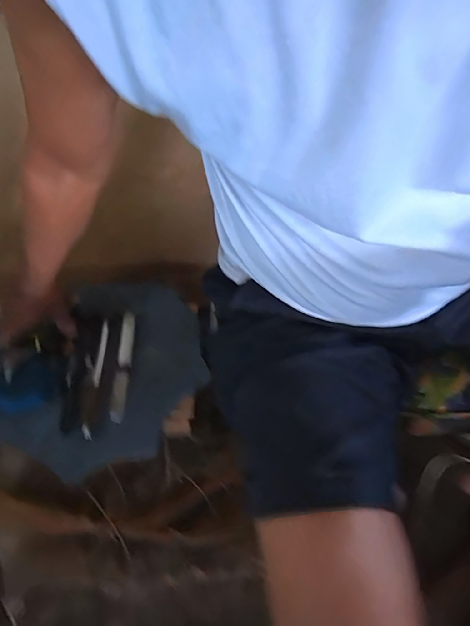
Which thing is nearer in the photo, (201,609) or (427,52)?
(427,52)

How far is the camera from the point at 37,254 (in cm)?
49.3

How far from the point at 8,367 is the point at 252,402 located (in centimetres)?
45.9

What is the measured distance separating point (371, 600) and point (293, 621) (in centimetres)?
6.0

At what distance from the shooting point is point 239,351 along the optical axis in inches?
16.60

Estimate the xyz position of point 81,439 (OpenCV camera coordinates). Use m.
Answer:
(-0.251, 0.206, 0.591)

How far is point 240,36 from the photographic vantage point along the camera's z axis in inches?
6.13

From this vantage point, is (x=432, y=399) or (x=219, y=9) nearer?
(x=219, y=9)

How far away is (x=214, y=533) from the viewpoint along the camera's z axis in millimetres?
644

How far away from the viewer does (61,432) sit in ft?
1.95

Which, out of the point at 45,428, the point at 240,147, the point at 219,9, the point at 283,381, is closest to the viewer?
the point at 219,9

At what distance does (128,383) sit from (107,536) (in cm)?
29.3

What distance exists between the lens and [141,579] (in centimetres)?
64.9

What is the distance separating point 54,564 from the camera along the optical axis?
26.72 inches

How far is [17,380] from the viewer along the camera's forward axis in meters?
0.60

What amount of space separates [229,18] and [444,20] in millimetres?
84

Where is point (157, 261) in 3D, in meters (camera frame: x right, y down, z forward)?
(-0.171, -0.114, 0.798)

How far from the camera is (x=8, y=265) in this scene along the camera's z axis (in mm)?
779

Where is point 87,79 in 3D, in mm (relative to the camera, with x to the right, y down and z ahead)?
(-97, -153, 237)

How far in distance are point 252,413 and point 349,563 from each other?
0.15 m

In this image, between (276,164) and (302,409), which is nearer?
(276,164)

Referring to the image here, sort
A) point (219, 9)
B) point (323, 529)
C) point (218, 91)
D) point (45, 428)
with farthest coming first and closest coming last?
point (45, 428)
point (323, 529)
point (218, 91)
point (219, 9)

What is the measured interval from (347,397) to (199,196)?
1.768 feet
